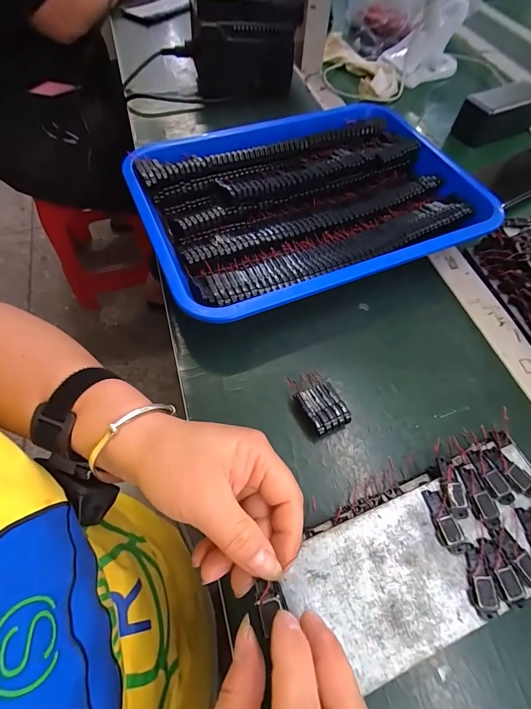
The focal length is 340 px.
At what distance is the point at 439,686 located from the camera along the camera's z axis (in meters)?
0.21

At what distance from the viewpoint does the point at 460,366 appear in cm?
32.4

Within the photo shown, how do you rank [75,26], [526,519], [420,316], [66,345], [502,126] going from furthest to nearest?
[75,26] → [502,126] → [420,316] → [66,345] → [526,519]

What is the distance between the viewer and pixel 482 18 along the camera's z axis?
23.84 inches

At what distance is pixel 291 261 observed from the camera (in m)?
0.33

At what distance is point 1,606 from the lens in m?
0.17

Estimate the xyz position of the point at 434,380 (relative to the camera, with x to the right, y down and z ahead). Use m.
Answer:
(0.156, 0.024, 0.317)

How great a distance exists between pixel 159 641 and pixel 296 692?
0.17m

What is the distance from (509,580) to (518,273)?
0.28 m

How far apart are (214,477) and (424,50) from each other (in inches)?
30.03

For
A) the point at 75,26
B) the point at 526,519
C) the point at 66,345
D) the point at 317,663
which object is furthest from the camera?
the point at 75,26

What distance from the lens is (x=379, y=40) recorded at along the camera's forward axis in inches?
25.37

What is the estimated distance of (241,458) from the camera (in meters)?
0.19

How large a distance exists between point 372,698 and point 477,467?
0.16 meters

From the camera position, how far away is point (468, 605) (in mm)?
209

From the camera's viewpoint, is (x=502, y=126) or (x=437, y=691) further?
(x=502, y=126)

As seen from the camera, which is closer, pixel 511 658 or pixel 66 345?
pixel 511 658

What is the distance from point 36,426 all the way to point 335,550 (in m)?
0.21

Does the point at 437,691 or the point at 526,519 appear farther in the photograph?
the point at 526,519

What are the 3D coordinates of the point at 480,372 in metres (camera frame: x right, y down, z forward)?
(0.201, 0.017, 0.322)

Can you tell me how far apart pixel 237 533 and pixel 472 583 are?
0.504ft

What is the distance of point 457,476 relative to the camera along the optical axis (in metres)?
0.24

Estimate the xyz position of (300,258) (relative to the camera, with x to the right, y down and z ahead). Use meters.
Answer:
(0.034, -0.094, 0.337)
